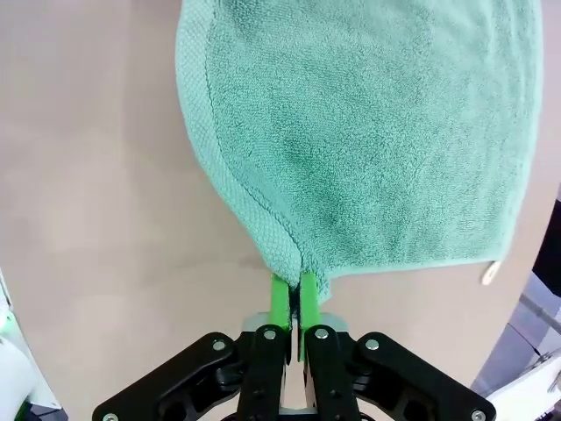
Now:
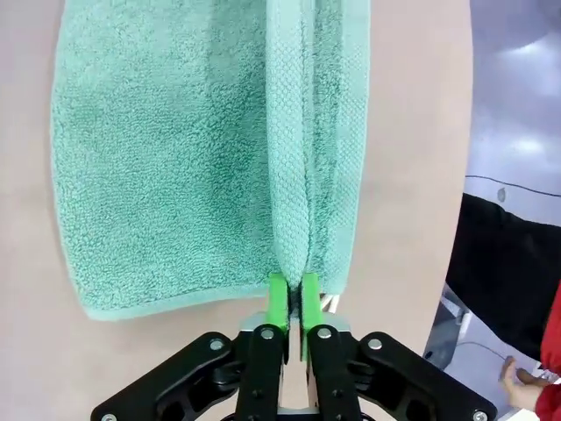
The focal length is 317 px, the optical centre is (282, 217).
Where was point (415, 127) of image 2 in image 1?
[545, 169]
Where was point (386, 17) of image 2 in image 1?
[546, 104]
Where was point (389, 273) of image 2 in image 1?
[519, 249]
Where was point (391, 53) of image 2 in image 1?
[545, 126]
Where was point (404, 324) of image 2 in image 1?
[516, 281]
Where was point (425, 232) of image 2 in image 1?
[537, 227]
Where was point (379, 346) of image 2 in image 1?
on the gripper
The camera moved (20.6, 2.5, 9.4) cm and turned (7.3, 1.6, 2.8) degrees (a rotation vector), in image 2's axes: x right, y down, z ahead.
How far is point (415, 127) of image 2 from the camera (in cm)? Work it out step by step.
In image 1: (545, 169)
Lens distortion: too large to triangulate
Depth by eye ≈ 19.2 cm
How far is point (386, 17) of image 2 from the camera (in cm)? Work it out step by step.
In image 1: (546, 104)
Lens distortion: too large to triangulate
Depth by eye ≈ 16.8 cm
